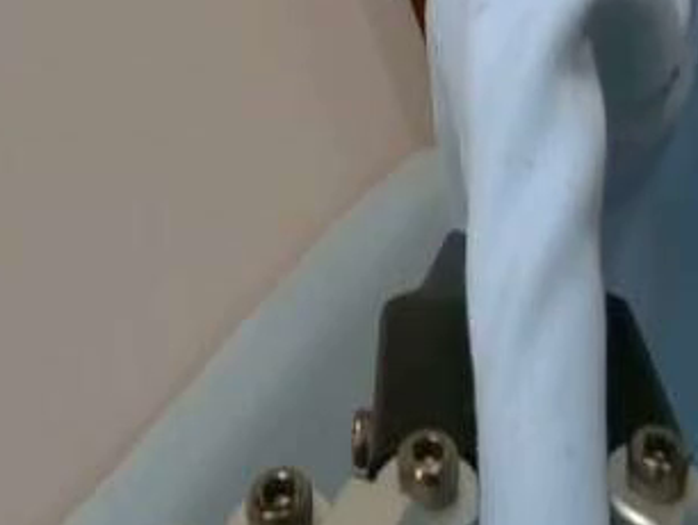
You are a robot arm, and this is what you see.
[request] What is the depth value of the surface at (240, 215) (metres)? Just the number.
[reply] 0.793
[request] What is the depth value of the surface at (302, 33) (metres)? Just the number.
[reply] 0.880
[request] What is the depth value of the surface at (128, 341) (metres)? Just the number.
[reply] 0.694
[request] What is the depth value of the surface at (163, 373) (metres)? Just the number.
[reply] 0.715
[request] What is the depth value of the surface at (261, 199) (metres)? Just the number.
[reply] 0.815
